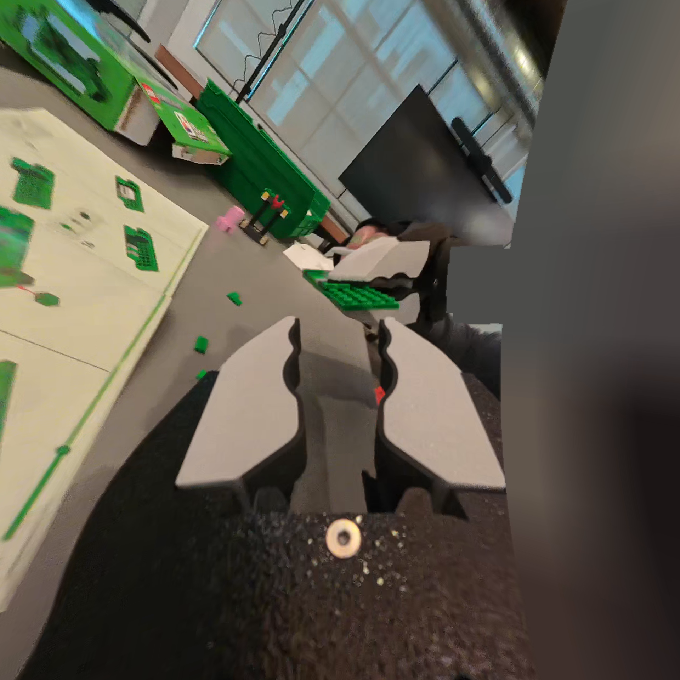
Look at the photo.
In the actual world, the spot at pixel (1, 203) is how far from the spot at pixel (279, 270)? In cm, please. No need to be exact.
35 cm.
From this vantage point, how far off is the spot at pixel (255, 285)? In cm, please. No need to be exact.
39 cm.
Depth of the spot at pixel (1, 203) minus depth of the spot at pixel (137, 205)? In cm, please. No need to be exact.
-14 cm.
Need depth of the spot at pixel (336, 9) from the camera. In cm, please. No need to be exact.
314 cm.
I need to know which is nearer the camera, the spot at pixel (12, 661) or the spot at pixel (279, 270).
The spot at pixel (12, 661).
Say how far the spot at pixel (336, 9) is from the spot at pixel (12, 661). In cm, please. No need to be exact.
482 cm.
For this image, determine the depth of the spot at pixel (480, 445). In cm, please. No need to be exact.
7 cm.
